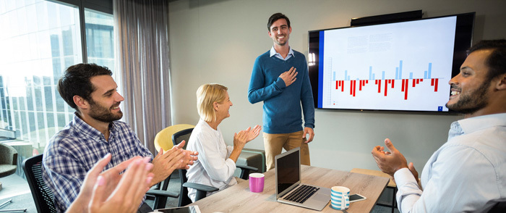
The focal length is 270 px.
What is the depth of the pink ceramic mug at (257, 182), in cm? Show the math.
Edges: (256, 172), (256, 192)
Real span ≈ 10.8 cm
Span in pixels = 192 − 172 = 20 px
Depth = focal length × real span ÷ span in pixels = 270 × 10.8 ÷ 20 = 145.8 cm
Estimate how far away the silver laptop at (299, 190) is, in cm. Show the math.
Edges: (299, 147), (299, 207)
Real span ≈ 30.9 cm
Span in pixels = 207 − 147 = 60 px
Depth = focal length × real span ÷ span in pixels = 270 × 30.9 ÷ 60 = 139.1 cm
